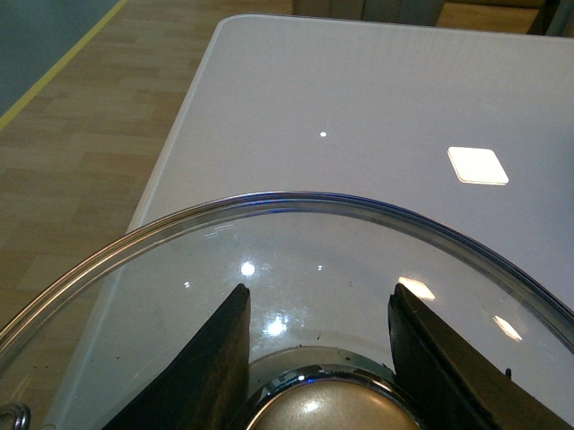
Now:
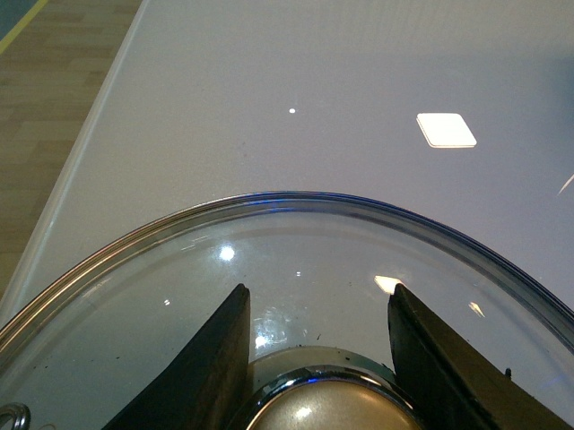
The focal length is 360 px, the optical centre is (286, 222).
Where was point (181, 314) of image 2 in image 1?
hidden
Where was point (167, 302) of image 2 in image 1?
hidden
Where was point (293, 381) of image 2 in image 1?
moved
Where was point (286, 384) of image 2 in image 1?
moved
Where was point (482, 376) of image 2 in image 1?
on the gripper
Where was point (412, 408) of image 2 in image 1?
on the gripper
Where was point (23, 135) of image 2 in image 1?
[73, 145]
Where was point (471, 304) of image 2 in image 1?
hidden
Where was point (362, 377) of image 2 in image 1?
on the gripper
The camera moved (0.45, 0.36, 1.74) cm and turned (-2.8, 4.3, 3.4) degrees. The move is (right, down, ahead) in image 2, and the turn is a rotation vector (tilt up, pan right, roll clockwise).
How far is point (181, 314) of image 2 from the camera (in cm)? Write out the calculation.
Match in image 1: hidden, so can't triangulate
Depth by eye ~ 15.6 cm
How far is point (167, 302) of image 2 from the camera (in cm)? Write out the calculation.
Match in image 1: hidden, so can't triangulate
Depth by eye ~ 15.9 cm
